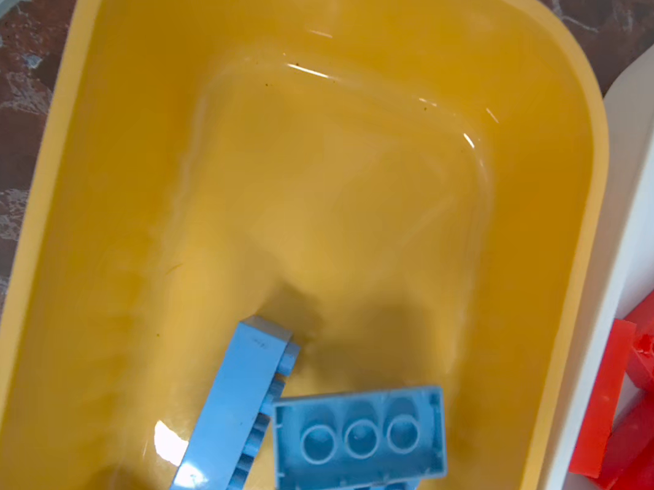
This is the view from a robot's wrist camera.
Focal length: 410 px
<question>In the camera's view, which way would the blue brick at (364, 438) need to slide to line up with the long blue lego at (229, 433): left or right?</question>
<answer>Left.</answer>
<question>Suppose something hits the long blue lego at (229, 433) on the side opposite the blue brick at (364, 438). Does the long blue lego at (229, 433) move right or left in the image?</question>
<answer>Right.</answer>
